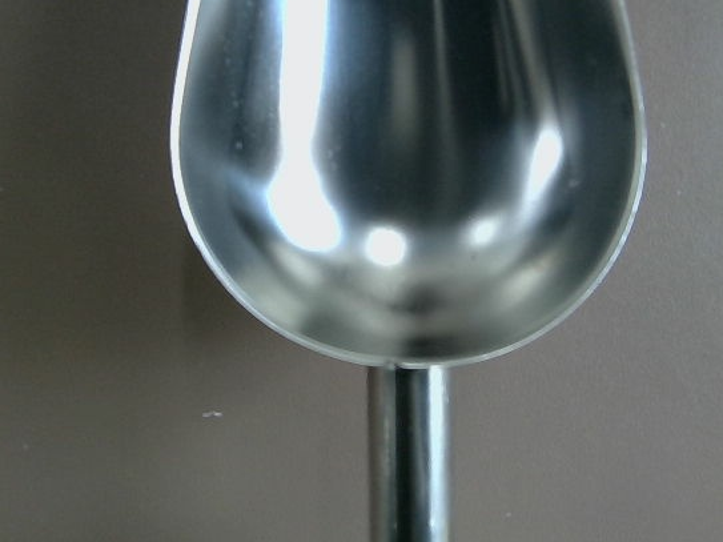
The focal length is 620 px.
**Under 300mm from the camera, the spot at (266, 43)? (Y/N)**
Y

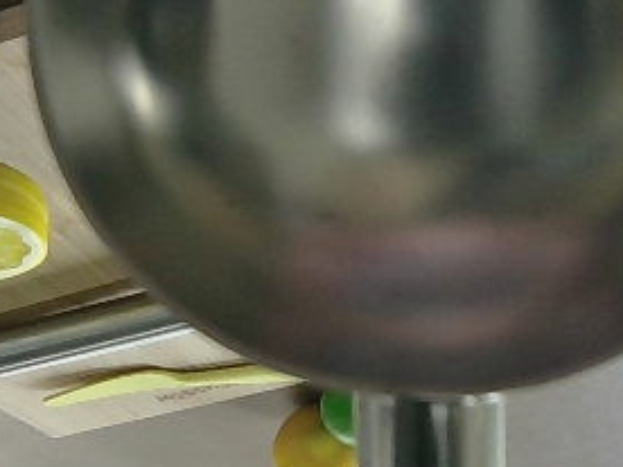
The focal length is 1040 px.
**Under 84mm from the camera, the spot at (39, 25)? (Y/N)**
N

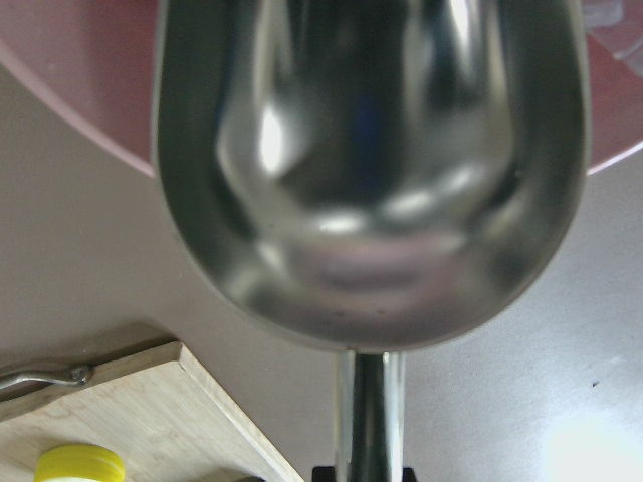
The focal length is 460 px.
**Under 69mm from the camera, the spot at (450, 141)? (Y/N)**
N

